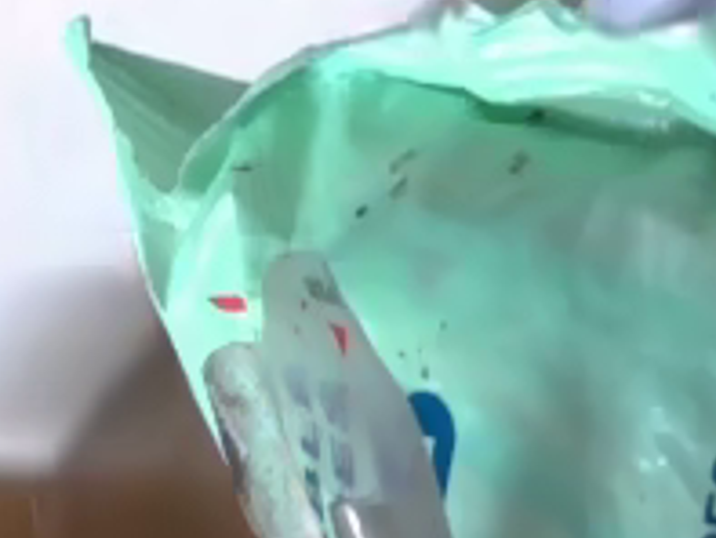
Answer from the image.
Operator: Quick one: the spot at [147, 343] nearer the lens than the spot at [659, 401]?
Robot: no
Operator: Work out which of the spot at [710, 492] and the spot at [99, 288] is closer to the camera. Use a full sentence.
Robot: From the camera's viewpoint, the closer of the spot at [710, 492] and the spot at [99, 288] is the spot at [710, 492].
Operator: Depth ordering question: the spot at [16, 347] in front of the spot at [703, 405] relative to the camera?
Robot: no
Operator: please estimate depth for the spot at [536, 390]
[centimetres] Use a full sentence.
Robot: The estimated depth of the spot at [536, 390] from the camera is 7.1 centimeters.
Operator: What is the true 3D distance from the spot at [659, 401] to the spot at [16, 347] in centimetres? Use a full sentence.
Robot: From the spot at [659, 401] to the spot at [16, 347] it is 59.4 centimeters.
